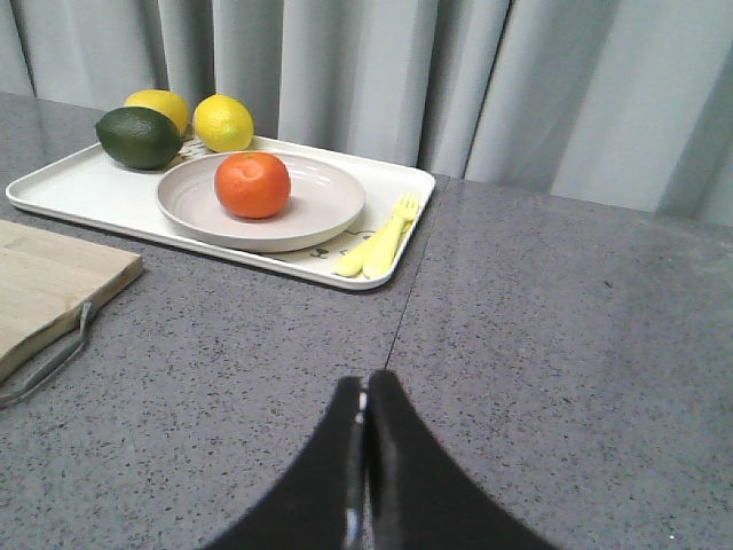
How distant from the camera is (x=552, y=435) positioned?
34.0 centimetres

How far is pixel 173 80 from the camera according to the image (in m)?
0.729

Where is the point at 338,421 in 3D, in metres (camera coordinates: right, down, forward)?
(-0.005, 0.026, 0.092)

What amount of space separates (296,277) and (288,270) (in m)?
0.012

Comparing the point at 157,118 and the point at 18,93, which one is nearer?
the point at 157,118

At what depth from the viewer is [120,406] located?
1.094 feet

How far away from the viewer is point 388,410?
0.095 metres

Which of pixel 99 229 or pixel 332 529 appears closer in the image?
pixel 332 529

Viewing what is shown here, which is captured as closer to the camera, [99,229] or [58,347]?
[58,347]

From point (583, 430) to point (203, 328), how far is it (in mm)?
262

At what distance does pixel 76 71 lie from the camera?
0.755 metres

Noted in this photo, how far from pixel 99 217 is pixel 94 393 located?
0.242 m

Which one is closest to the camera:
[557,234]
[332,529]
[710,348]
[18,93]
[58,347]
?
[332,529]

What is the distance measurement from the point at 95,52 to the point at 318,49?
1.023 ft

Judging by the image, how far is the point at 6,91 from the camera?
79.5 centimetres

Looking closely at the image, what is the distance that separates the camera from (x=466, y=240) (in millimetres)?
552

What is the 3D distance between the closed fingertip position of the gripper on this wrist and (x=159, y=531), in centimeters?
20.6

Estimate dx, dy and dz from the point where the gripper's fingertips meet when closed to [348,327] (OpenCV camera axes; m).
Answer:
(-0.017, 0.016, 0.298)

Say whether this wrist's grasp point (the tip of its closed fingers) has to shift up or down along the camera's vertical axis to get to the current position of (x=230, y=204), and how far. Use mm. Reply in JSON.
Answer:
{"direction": "up", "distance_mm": 86}

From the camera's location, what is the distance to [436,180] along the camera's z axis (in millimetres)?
683

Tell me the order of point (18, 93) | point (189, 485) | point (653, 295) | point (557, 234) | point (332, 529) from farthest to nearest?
1. point (18, 93)
2. point (557, 234)
3. point (653, 295)
4. point (189, 485)
5. point (332, 529)

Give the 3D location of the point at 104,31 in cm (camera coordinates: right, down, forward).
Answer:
(-33.7, -29.4, 71.9)

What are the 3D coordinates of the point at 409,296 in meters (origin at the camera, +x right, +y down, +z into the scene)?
(0.032, 0.027, 0.458)

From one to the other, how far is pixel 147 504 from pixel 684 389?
1.123 ft

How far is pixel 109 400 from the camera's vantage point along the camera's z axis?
33.7 centimetres

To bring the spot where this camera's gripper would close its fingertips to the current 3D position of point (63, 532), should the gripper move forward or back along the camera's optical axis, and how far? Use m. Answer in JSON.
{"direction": "forward", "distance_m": 0.148}

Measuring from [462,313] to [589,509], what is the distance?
17.5 cm
